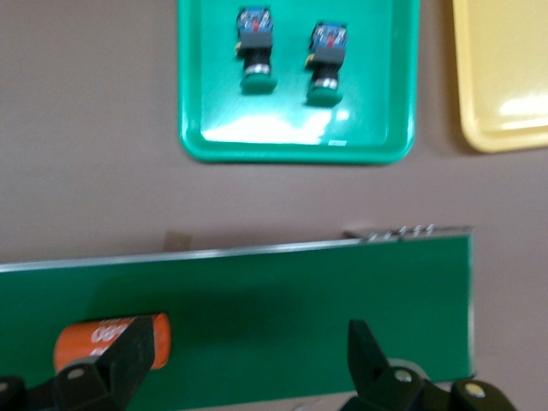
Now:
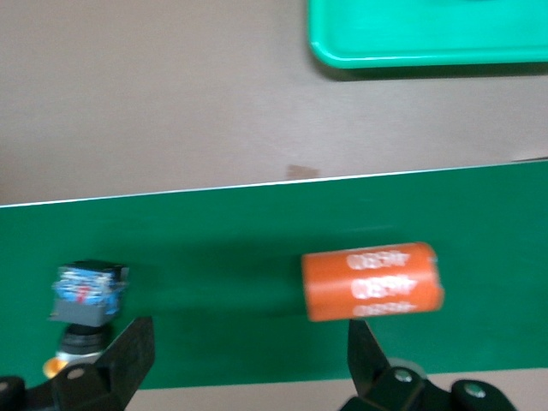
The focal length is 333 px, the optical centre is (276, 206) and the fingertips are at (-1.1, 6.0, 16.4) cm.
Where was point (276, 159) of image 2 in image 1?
[154, 226]
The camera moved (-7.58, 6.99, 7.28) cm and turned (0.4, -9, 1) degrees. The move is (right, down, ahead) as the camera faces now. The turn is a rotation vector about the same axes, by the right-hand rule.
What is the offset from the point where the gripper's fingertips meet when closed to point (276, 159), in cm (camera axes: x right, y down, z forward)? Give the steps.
Same point in image 1: (154, 226)
Lens distortion: small
Corrected for the turn = (154, 226) rotated by (-0.4, 9, -1) degrees = (211, 229)
Parallax in y = 229 - 159 = 70 px
Pixels from centre = 229 - 206 = 23 px
Depth = (focal length * move down - pixels from centre * move ahead) / parallax = (333 * 6.99 - 23 * 7.28) / 70 = (2327.67 - 167.44) / 70 = 2160.23 / 70 = 30.9 cm
Right of the camera = (x - centre x) * depth / focal length = (276 - 276) * 30.9 / 333 = 0.0 cm
Down from the camera = (y - centre y) * depth / focal length = (159 - 206) * 30.9 / 333 = -4.4 cm
Offset = (right, down, depth) - fingertips = (0.0, -4.4, 30.9) - (-1.1, 6.0, 16.4) = (1.1, -10.4, 14.5) cm
Would closing now pinch that exact spot? no
